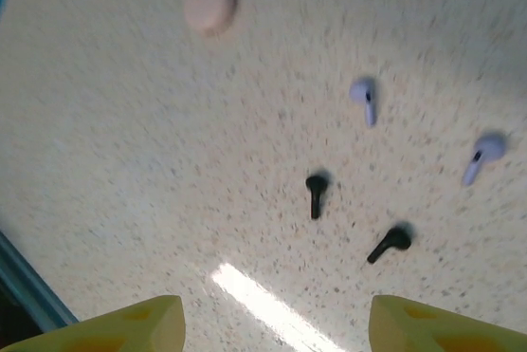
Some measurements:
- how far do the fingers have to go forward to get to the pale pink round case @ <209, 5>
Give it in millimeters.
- 274 millimeters.
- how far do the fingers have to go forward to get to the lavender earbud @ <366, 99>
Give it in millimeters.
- 182 millimeters.
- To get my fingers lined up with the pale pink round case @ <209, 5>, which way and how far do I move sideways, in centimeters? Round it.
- Left by 5 centimeters.
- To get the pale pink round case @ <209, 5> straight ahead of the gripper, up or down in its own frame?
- Up.
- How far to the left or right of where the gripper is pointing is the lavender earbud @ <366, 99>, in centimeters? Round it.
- Right by 6 centimeters.
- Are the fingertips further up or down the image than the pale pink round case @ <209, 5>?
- Down.
